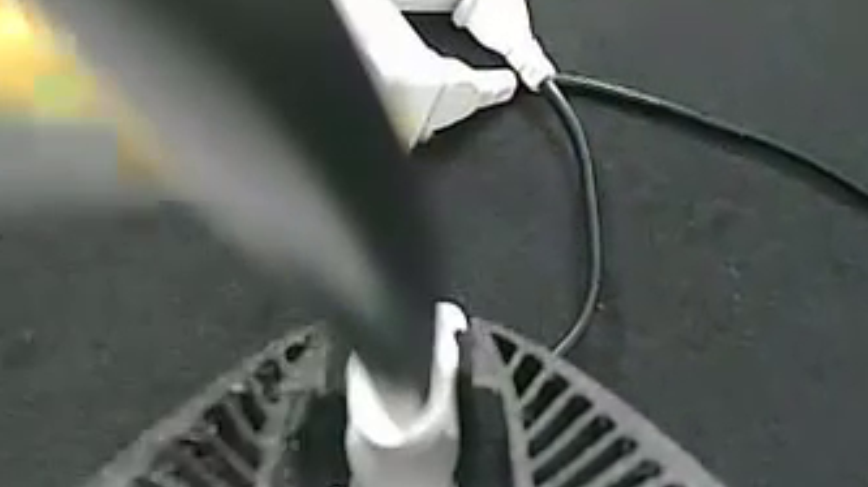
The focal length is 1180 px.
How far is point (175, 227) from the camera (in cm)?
29.8
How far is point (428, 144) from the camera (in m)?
0.334
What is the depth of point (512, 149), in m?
0.338
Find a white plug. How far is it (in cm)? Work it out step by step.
Position in the image: (400, 431)
Endpoints: (349, 415), (458, 417)
Size in pixels = sqrt((458 - 349)**2 + (417 - 415)**2) = 109 px
Actual size ~ 1.1 cm
Distance = focal length * actual size / size in pixels = 1180 * 1.1 / 109 = 11.9 cm
